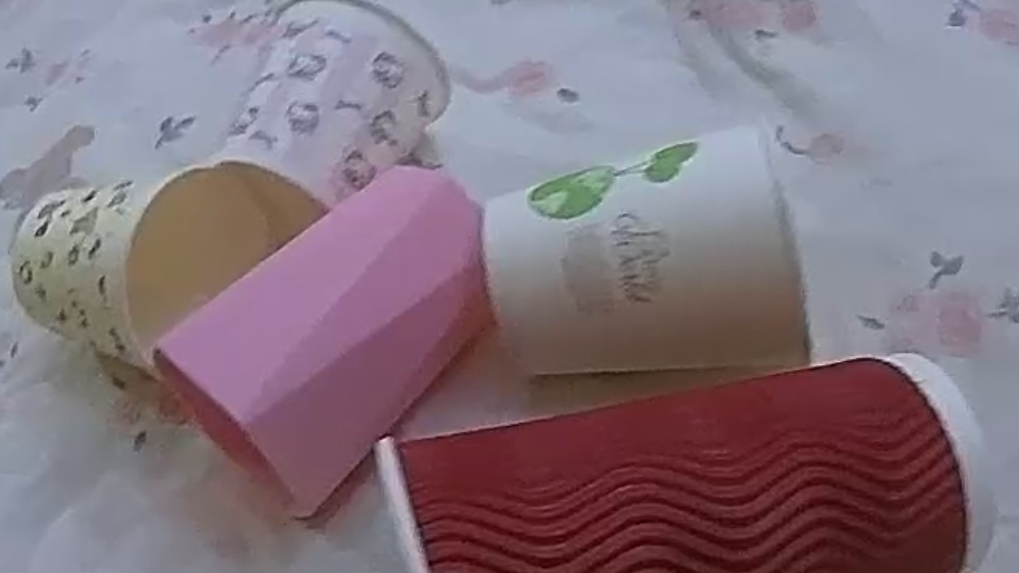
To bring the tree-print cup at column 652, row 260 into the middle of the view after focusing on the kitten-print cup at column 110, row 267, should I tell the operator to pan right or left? Right
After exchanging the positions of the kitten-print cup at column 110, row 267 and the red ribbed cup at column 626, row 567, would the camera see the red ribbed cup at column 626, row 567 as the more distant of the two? Yes
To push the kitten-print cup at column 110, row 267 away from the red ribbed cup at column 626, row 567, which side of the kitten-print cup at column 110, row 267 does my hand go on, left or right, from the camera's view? Right
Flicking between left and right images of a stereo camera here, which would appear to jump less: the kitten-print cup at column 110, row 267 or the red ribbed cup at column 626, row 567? The kitten-print cup
